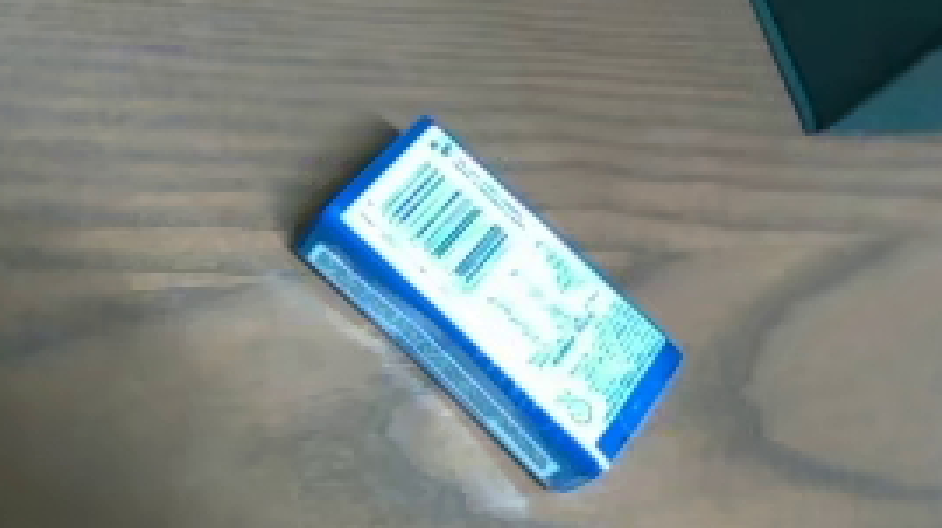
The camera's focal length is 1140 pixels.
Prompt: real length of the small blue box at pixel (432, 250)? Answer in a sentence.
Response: Along its longest axis, the small blue box at pixel (432, 250) measures 0.075 m.

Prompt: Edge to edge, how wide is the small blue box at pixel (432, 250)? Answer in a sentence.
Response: Side to side, the width of the small blue box at pixel (432, 250) is about 0.039 m.

